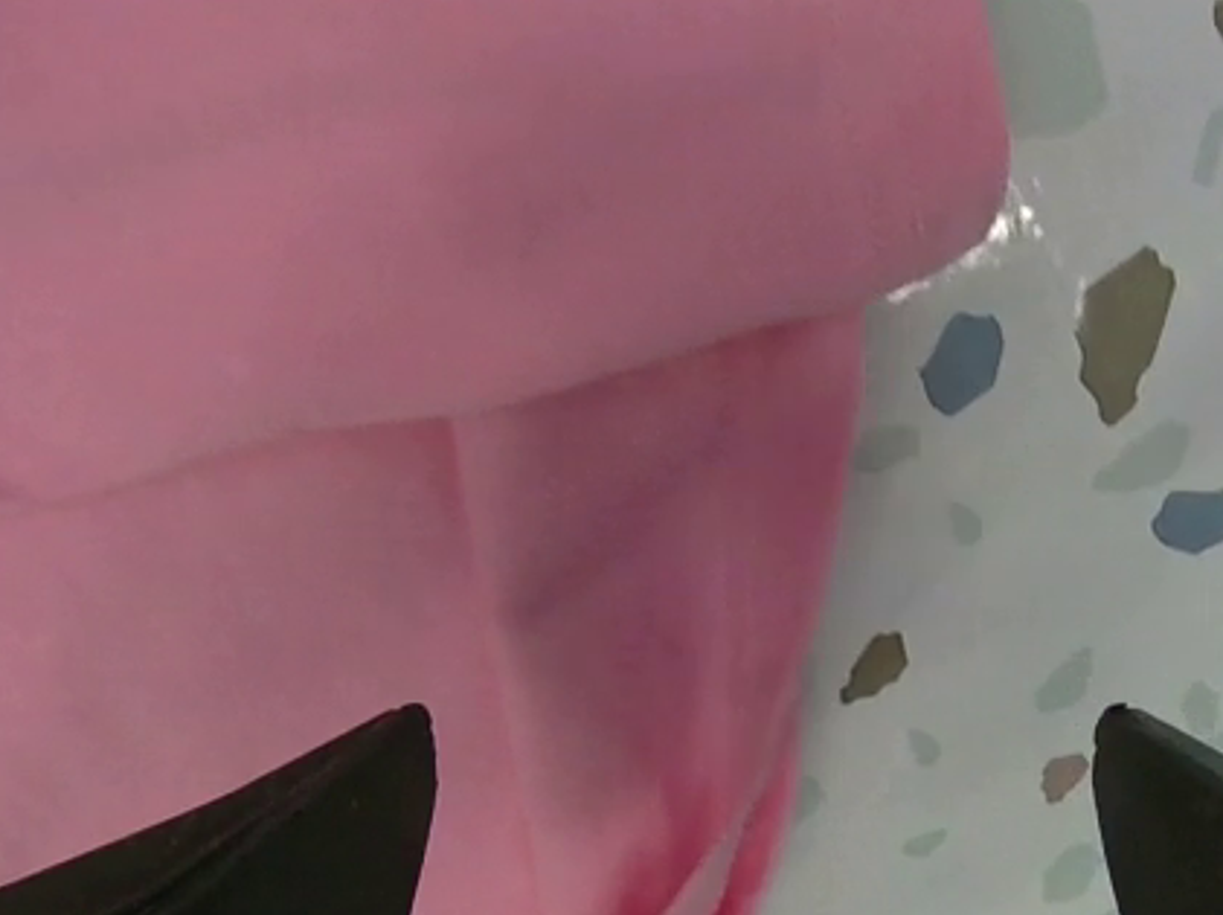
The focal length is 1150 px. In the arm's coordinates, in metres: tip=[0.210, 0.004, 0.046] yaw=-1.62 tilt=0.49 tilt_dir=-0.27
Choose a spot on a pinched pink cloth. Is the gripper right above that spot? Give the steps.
Pinched pink cloth: at (347, 280)
Where the gripper would land: (735, 616)
Gap right in the picture ≈ -0.054 m
Gap up in the picture ≈ 0.054 m
Picture right, in the arm's axes = (cos(yaw), sin(yaw)) = (cos(-1.62), sin(-1.62)) = (-0.049, -0.999)
Picture up, in the arm's axes = (-sin(yaw), cos(yaw)) = (0.999, -0.049)
Move = gap right · picture right + gap up · picture up = -0.054 · (-0.049, -0.999) + 0.054 · (0.999, -0.049) = (0.057, 0.051) m
Goal = tip + move = (0.210, 0.004) + (0.057, 0.051) = (0.267, 0.055) m
Distance to move = √(0.057² + 0.051²) = 0.076 m
Lined up (within 0.02 m)? 0.076 ≥ 0.02, so no
